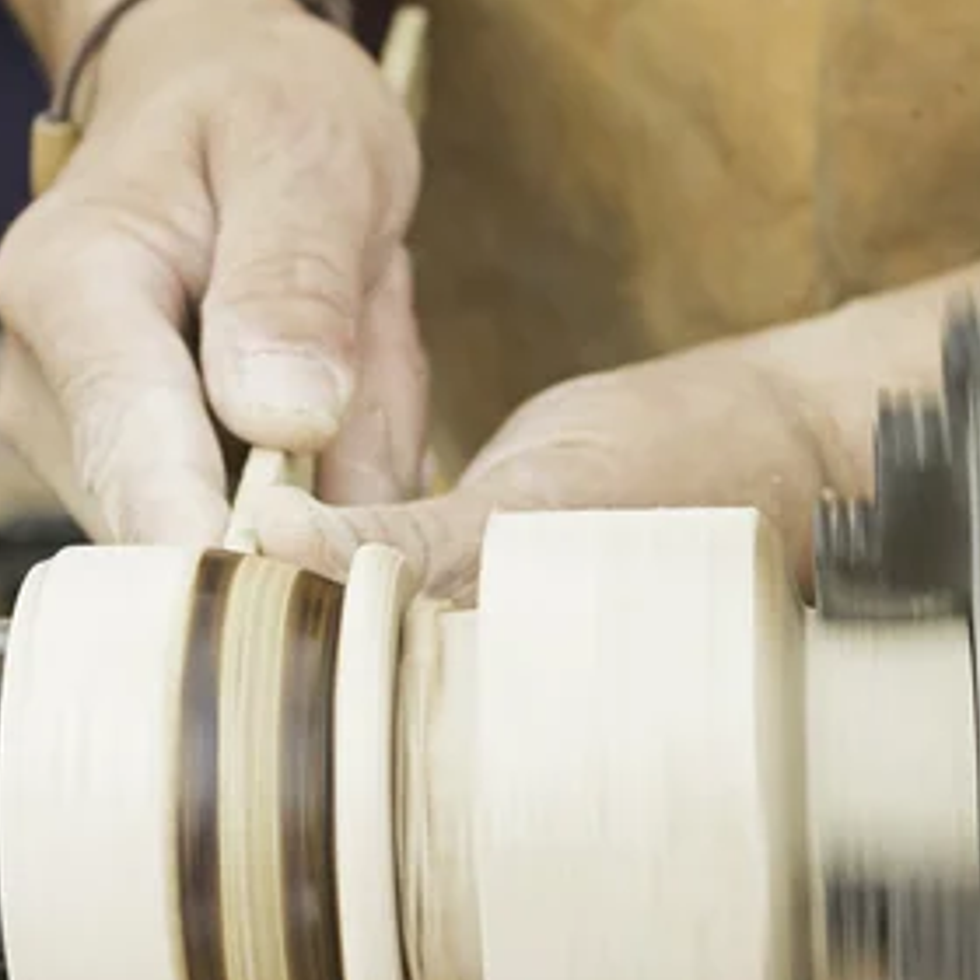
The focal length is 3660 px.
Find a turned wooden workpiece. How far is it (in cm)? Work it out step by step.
Pixel: (460, 806)
Endpoints: (5, 834), (971, 778)
Size in pixels = √((971 - 5)² + (834 - 778)²) = 968 px
True size ≈ 17.5 cm
Depth = focal length · true size / size in pixels = 3660 · 17.5 / 968 = 66.2 cm
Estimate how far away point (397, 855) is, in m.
0.666
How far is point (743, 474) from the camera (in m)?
0.844
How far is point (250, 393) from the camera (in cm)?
81.4
